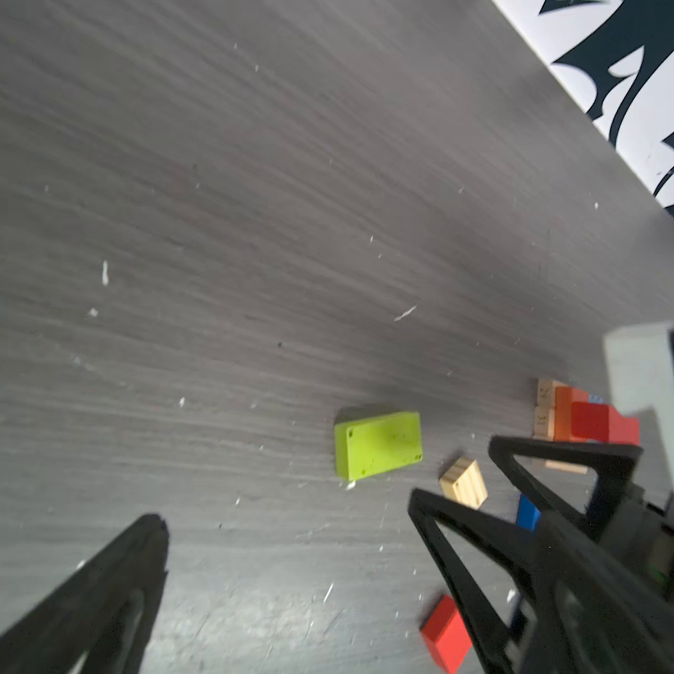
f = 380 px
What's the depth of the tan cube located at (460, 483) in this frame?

27.3 cm

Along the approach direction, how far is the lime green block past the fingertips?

11.7 cm

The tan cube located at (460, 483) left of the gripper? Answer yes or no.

no

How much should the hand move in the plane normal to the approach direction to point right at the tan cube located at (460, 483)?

8.7 cm right, 13.2 cm down

